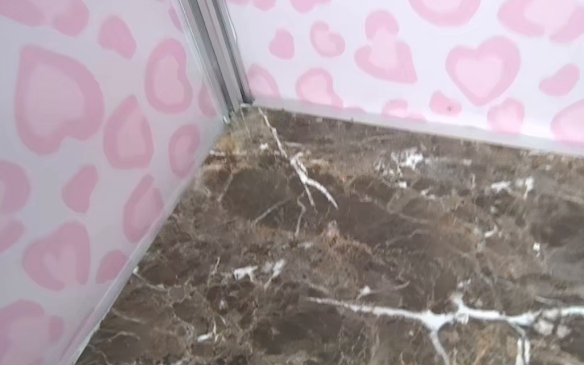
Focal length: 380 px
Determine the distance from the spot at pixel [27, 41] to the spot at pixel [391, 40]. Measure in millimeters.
290

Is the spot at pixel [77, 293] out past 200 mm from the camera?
yes

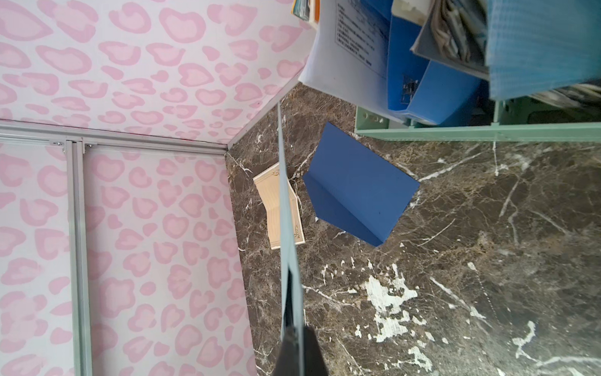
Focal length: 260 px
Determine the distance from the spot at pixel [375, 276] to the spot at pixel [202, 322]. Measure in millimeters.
550

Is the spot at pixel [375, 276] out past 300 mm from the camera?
yes

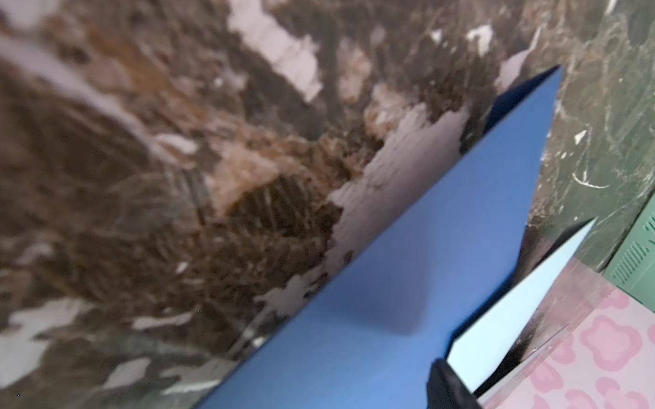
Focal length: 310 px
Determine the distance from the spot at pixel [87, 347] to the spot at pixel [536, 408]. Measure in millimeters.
773

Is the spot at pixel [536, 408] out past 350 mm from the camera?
yes

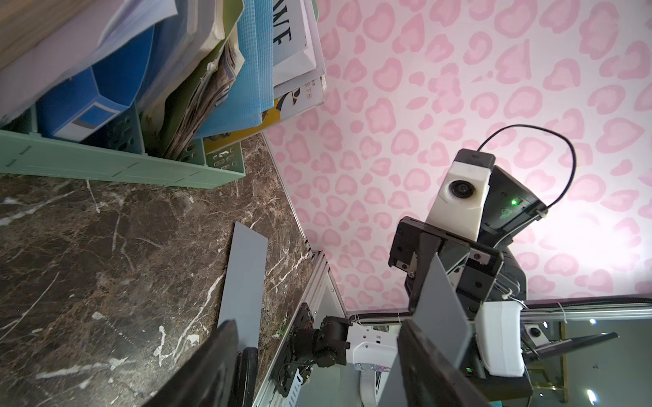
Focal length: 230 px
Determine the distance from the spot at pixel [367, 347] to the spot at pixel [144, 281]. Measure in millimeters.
423

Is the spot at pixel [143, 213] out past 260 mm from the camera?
yes

